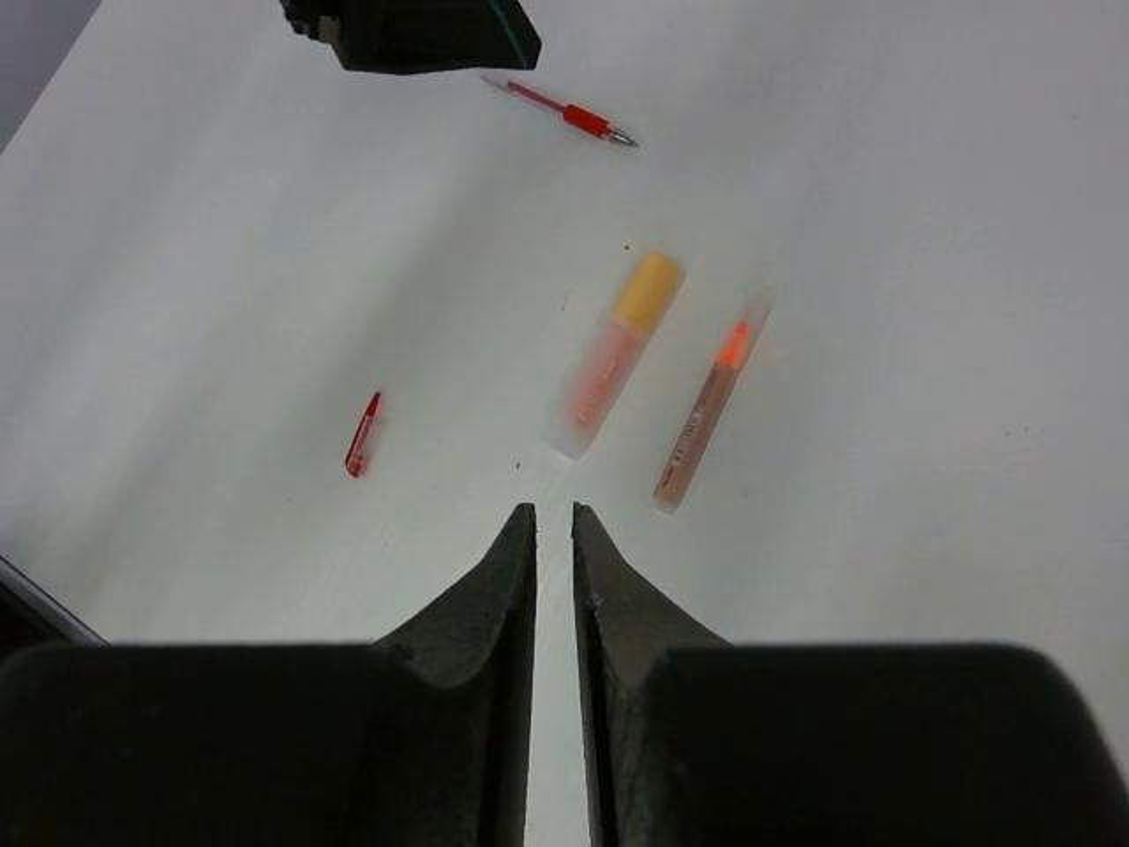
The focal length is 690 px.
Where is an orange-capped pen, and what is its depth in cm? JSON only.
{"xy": [734, 352], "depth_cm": 35.4}
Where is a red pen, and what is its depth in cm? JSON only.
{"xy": [574, 115], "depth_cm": 41.8}
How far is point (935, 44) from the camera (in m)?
0.374
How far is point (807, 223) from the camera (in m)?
0.366
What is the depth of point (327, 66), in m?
0.492
